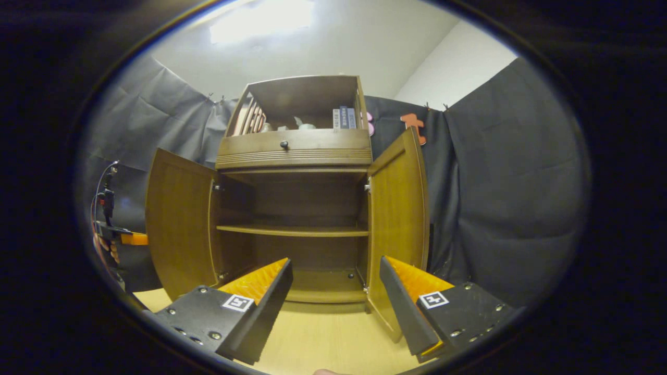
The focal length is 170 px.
<question>Where in the image can you see a wooden shoe cabinet?</question>
<answer>294,151</answer>
<question>Measure the spot at pixel 393,234 to the spot at pixel 372,133, straight line.</question>
<answer>0.900 m</answer>
<question>If I'm looking through this camera, how far away is the spot at pixel 251,198?</question>
<answer>0.748 m</answer>
